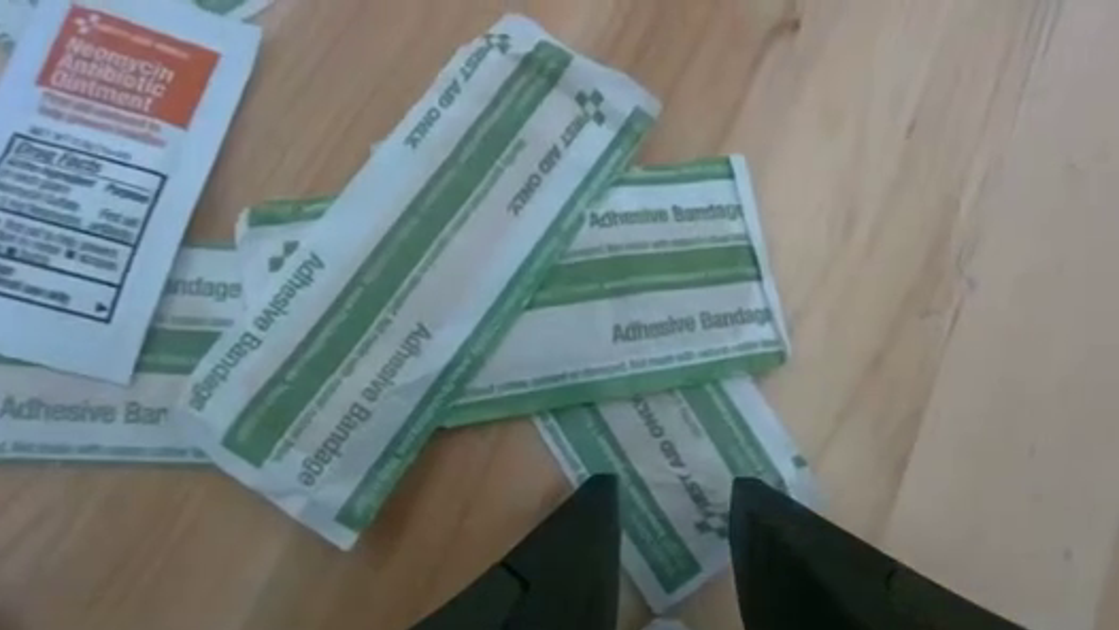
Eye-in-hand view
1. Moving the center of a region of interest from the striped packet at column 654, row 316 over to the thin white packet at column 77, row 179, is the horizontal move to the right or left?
left
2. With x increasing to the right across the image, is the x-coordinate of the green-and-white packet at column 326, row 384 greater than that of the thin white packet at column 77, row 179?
yes
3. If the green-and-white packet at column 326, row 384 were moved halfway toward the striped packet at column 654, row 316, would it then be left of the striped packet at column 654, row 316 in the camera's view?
yes
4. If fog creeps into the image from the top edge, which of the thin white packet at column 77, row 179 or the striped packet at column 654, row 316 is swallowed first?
the thin white packet
